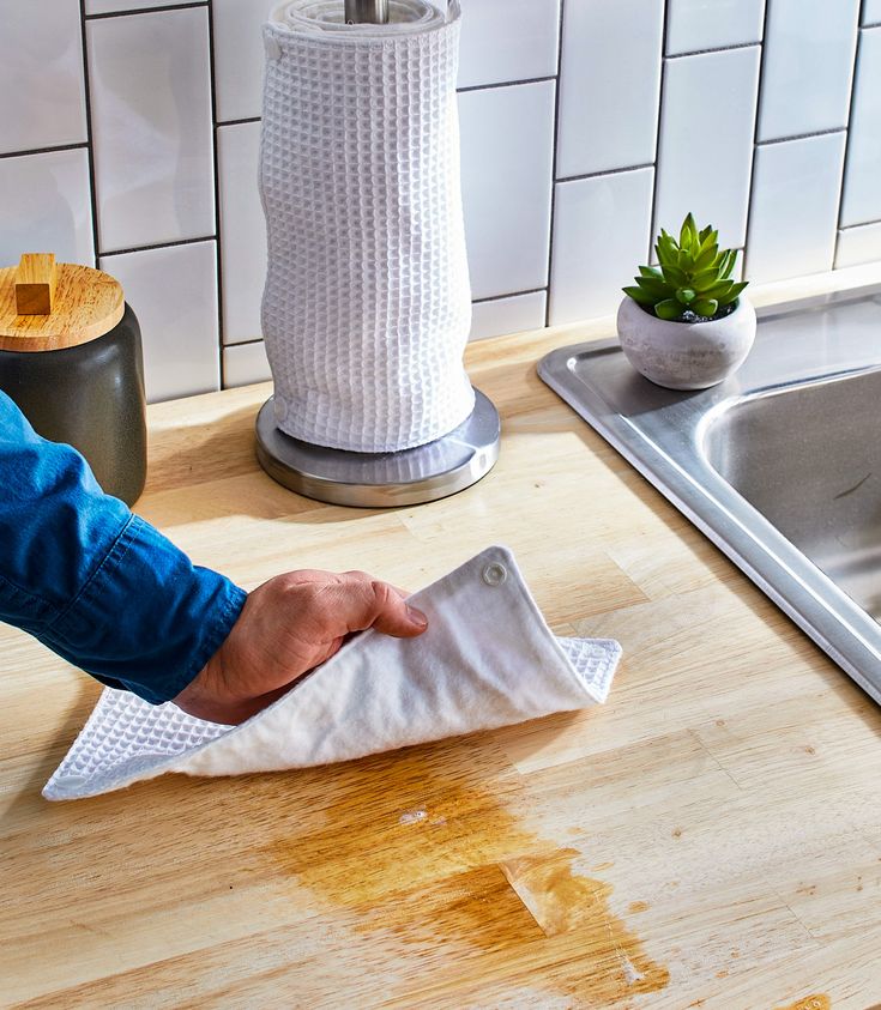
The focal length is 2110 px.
the white ceramic planter/the white cloth at (364, 695) farther from lens: The white ceramic planter
approx. length of the white ceramic planter: 0.3 feet
the paper towel holder depth value: 4.5 feet
